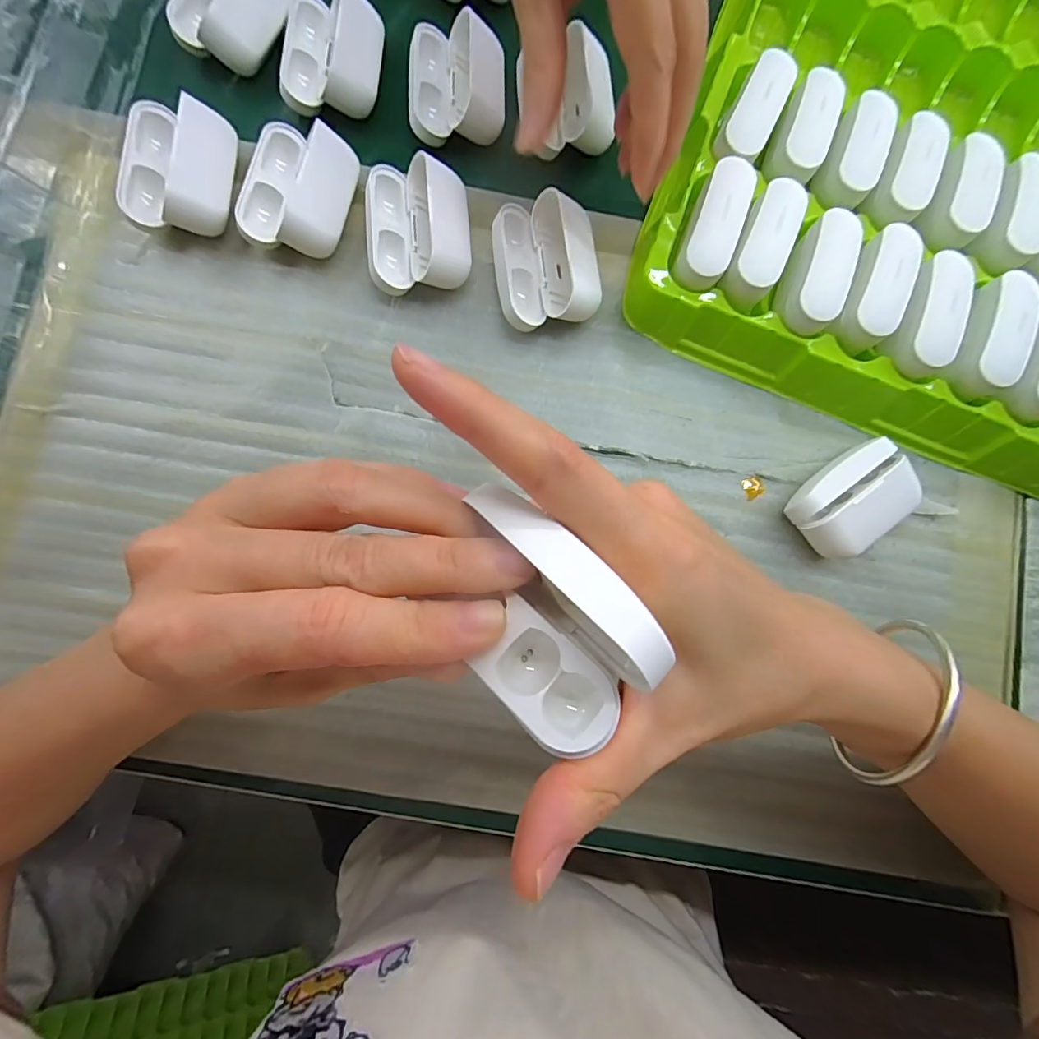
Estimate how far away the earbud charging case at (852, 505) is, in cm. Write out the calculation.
Opposite edges: (807, 542), (907, 457)
True size ≈ 6.9 cm
Size in pixels = √((907 − 807)² + (542 − 457)²) = 131 px
Focal length ≈ 470 px
Distance from the camera = focal length × true size / size in pixels = 470 × 6.9 / 131 = 24.8 cm
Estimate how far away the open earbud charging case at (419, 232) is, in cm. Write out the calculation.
Opposite edges: (419, 150), (419, 283)
True size ≈ 7.0 cm
Size in pixels = 283 − 150 = 133 px
Distance from the camera = focal length × true size / size in pixels = 470 × 7.0 / 133 = 24.7 cm
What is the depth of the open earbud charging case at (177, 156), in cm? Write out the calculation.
Opposite edges: (184, 92), (184, 230)
True size ≈ 7.3 cm
Size in pixels = 230 − 92 = 138 px
Distance from the camera = focal length × true size / size in pixels = 470 × 7.3 / 138 = 24.9 cm
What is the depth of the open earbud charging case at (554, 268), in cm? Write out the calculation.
Opposite edges: (545, 189), (544, 322)
True size ≈ 7.0 cm
Size in pixels = √((545 − 544)² + (322 − 189)²) = 133 px
Distance from the camera = focal length × true size / size in pixels = 470 × 7.0 / 133 = 24.7 cm
